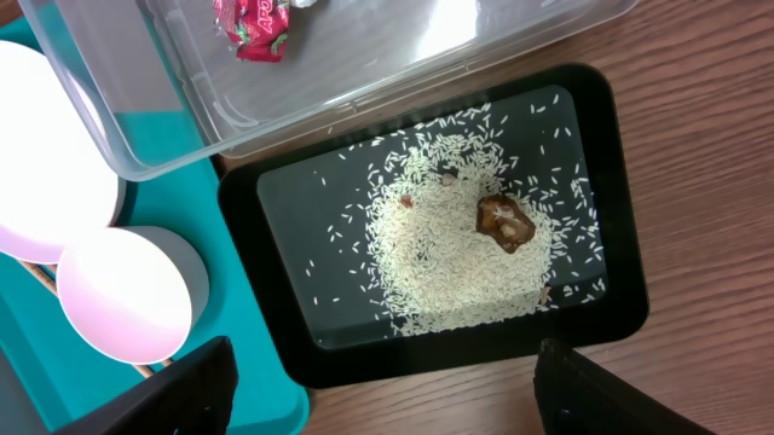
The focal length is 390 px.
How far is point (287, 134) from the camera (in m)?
0.306
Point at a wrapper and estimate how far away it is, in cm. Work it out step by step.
Location: (253, 28)
Edges: (224, 31), (287, 31)
Size in pixels = 287 - 224 = 63 px
Real size ≈ 3.9 cm
Distance = focal length × real size / size in pixels = 390 × 3.9 / 63 = 24.1 cm
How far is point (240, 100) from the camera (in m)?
0.304
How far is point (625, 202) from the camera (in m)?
0.245
